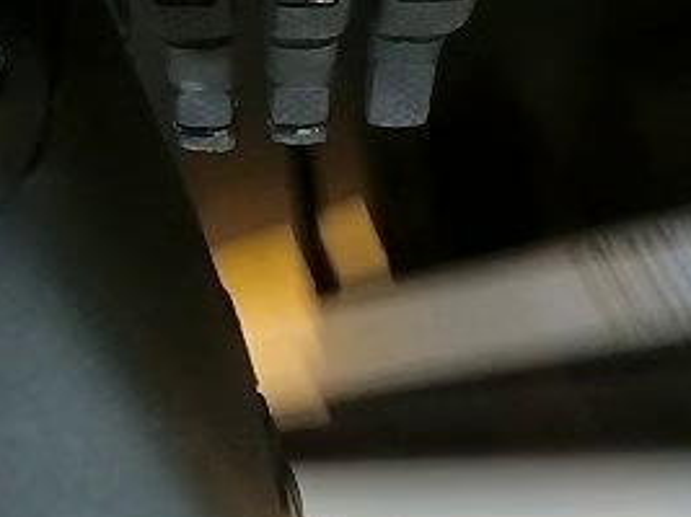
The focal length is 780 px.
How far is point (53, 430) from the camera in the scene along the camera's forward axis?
7.2cm

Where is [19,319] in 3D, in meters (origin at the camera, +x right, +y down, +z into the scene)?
(-0.028, 0.005, 0.064)

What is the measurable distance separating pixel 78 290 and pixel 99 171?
1.1 cm

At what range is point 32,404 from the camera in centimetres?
6.9

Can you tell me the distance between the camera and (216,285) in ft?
0.280

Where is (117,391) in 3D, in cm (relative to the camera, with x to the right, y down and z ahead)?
(-2.2, 1.3, 7.2)

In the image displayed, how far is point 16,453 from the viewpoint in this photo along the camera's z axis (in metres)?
0.073

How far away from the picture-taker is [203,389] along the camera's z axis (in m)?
0.082

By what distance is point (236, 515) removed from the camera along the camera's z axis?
9.2 cm

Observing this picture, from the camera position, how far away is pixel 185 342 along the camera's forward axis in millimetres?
78

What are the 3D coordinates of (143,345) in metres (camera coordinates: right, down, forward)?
(-0.019, 0.008, 0.072)

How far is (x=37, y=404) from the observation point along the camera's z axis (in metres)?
0.069

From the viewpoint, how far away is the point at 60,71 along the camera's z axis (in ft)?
0.202
